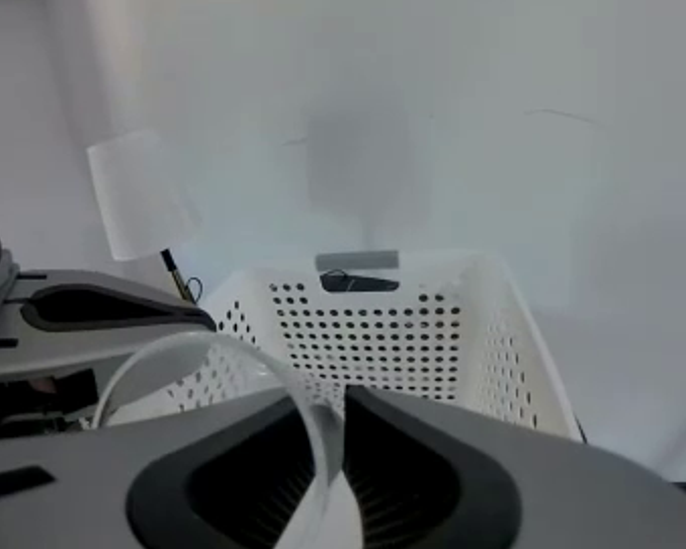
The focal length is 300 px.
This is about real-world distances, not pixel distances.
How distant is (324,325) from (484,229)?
1.041 feet

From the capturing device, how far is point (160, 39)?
0.555 meters

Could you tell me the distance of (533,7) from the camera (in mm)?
272

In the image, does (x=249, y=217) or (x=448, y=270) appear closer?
(x=448, y=270)

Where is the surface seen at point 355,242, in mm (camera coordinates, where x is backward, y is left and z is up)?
(-616, -25, 65)

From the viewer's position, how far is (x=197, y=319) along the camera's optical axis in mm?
142

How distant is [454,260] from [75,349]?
0.267 m

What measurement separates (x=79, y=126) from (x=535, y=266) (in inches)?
65.77

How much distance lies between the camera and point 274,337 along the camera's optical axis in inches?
13.98

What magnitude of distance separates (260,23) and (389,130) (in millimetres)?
325

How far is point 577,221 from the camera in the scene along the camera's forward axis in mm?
399

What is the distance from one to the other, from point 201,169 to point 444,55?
63.6 cm

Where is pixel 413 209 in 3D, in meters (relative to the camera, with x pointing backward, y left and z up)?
(-0.520, -0.125, 0.113)

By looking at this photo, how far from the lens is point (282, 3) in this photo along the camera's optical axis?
15.98 inches

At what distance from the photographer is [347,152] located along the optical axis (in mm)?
518

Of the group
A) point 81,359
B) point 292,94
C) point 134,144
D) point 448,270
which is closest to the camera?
point 81,359

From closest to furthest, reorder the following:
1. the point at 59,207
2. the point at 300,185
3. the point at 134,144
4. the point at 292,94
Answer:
the point at 134,144 < the point at 292,94 < the point at 300,185 < the point at 59,207

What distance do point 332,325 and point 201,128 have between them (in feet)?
2.016

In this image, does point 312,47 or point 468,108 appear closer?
point 468,108

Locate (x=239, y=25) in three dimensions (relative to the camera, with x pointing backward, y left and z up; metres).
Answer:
(-0.461, 0.202, 0.479)

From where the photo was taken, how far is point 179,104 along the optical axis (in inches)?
25.24

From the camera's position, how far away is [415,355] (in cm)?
32.9

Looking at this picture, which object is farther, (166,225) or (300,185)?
(300,185)
